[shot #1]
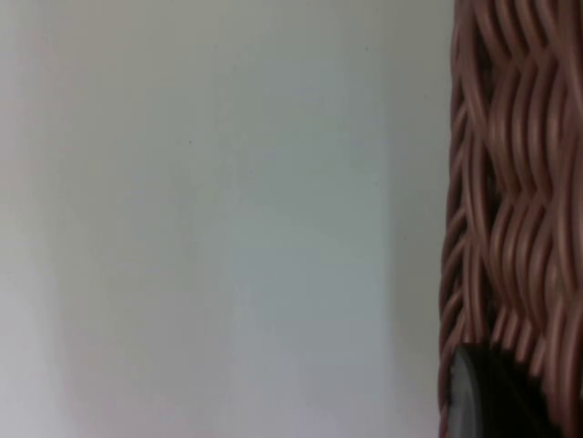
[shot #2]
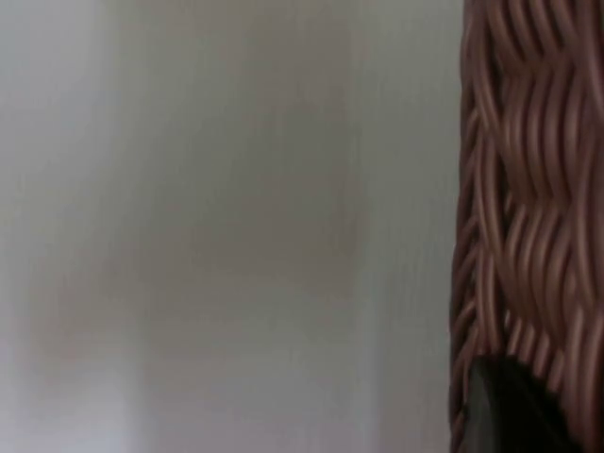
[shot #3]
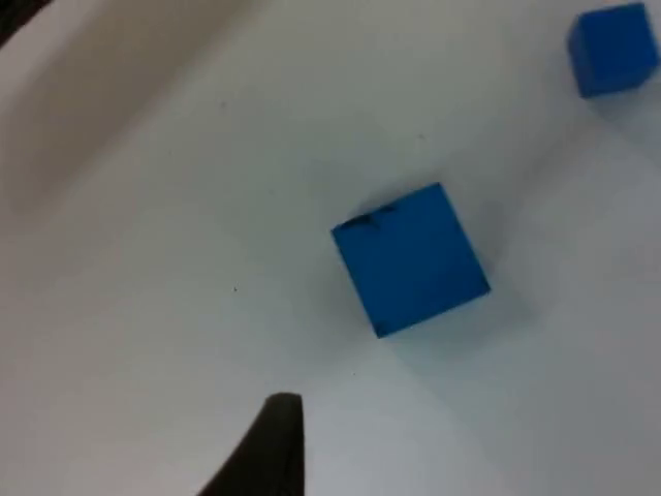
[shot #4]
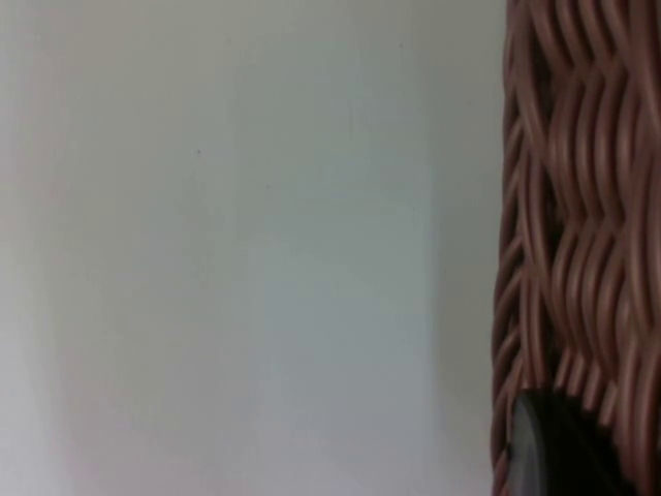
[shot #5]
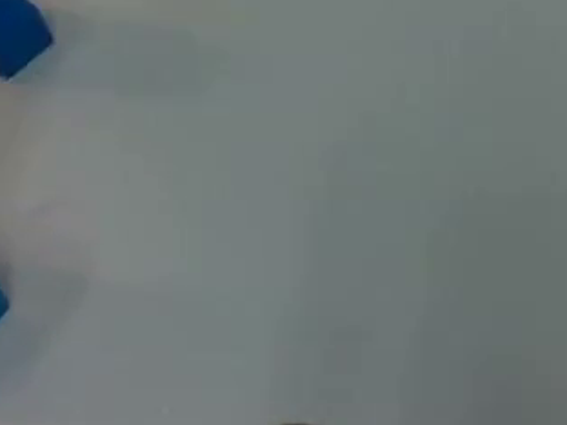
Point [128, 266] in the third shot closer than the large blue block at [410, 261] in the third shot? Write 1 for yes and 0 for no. 0
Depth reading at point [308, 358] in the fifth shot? 17.3in
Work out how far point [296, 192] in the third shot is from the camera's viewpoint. 12.5in
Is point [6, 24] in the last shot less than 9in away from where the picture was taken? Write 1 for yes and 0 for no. 0
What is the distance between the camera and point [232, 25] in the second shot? 5.2in
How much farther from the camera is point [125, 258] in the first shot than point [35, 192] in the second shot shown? 5.0in
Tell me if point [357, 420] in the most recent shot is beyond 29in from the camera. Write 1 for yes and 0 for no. 0
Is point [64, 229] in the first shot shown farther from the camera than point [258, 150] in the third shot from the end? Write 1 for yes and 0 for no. 0
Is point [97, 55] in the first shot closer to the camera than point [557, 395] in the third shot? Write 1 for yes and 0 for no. 1
